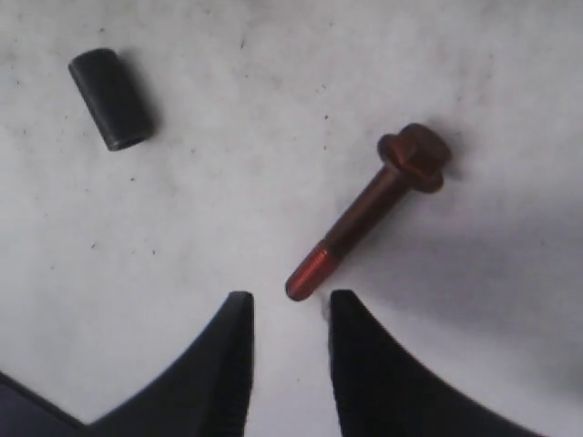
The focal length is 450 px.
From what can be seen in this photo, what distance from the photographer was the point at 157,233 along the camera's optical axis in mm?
189

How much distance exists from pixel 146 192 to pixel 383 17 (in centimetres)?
11.6

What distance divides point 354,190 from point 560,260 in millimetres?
59

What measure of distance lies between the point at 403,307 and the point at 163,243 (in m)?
0.10

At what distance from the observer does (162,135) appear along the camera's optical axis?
0.17m

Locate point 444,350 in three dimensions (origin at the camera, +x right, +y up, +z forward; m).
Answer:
(0.048, -0.048, 0.142)

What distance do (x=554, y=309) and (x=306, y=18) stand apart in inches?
4.23

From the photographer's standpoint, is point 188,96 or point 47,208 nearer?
point 188,96

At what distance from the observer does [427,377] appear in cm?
7.7

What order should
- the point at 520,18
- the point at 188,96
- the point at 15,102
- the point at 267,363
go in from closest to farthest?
the point at 520,18, the point at 188,96, the point at 267,363, the point at 15,102

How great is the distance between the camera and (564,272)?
0.391 feet

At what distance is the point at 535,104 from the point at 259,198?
8.9cm

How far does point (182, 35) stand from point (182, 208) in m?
0.07

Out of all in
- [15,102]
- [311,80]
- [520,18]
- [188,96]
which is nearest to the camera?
[520,18]

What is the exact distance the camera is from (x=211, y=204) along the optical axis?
0.557ft

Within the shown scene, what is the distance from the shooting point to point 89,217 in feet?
0.68

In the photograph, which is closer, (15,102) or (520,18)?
(520,18)

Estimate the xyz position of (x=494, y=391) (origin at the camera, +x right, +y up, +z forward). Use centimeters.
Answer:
(6.2, -5.9, 13.8)

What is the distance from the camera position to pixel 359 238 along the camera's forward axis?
0.14 m

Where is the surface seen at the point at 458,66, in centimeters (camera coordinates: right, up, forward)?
(4.3, 3.4, 11.6)

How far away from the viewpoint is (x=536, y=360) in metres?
0.13

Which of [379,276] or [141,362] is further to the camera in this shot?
[141,362]

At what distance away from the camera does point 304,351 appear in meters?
0.17
